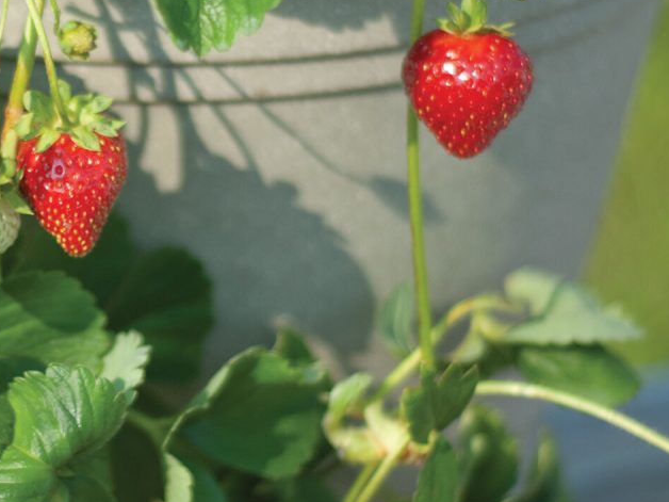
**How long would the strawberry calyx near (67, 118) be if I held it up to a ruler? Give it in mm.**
I'd say 25 millimetres.

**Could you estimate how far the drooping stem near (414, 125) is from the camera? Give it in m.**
The depth is 0.536 metres.

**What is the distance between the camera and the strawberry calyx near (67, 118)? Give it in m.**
0.505 metres.

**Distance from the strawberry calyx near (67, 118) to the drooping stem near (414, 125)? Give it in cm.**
Around 9.4 centimetres, point to point.

